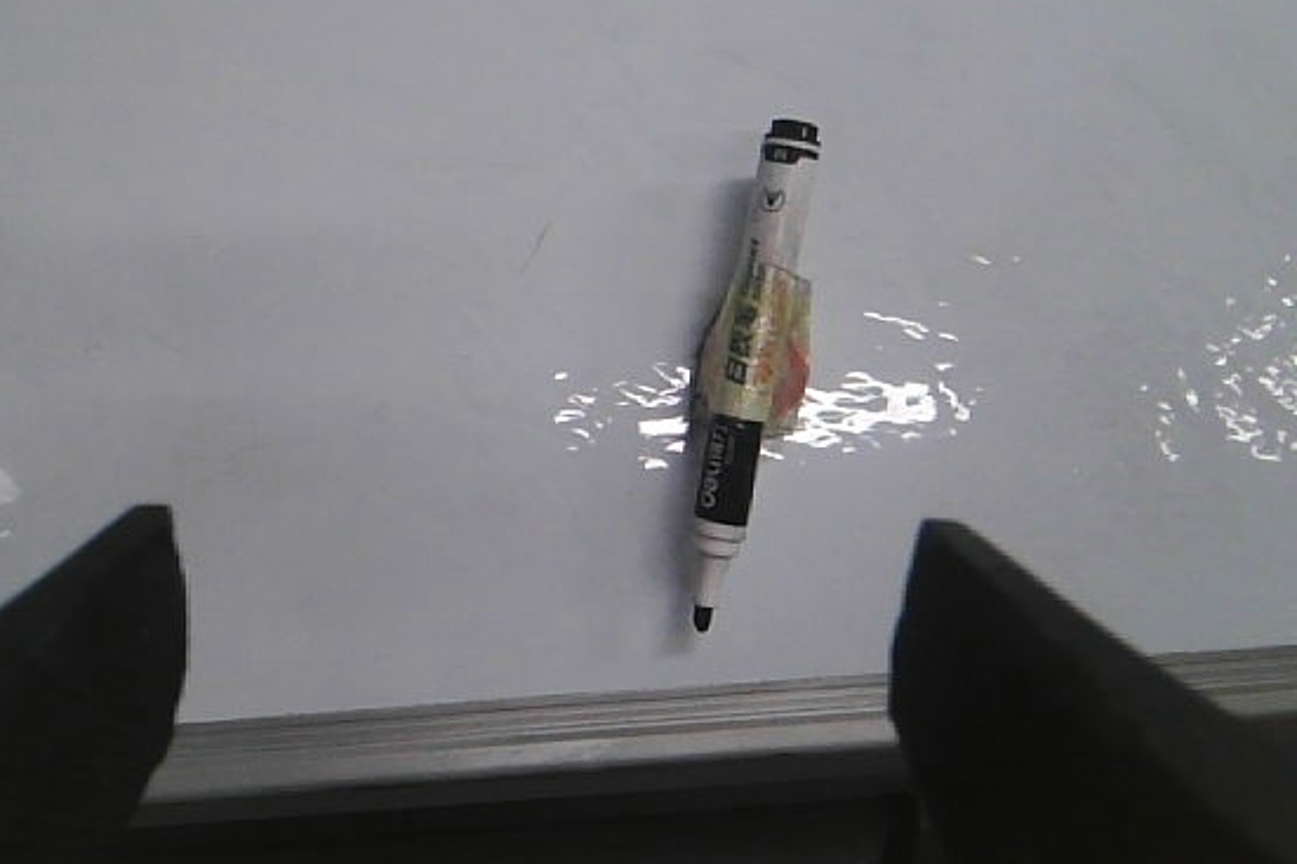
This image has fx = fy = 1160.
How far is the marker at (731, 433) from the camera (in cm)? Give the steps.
Actual size ~ 13.5 cm
Edge pixels: (697, 628), (788, 121)
Size in the image = sqrt((788 - 697)**2 + (628 - 121)**2) = 515 px
Distance from the camera = focal length * actual size / size in the image = 1160 * 13.5 / 515 = 30.4 cm
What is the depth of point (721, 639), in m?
0.321
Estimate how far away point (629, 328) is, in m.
0.326
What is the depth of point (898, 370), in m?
0.329
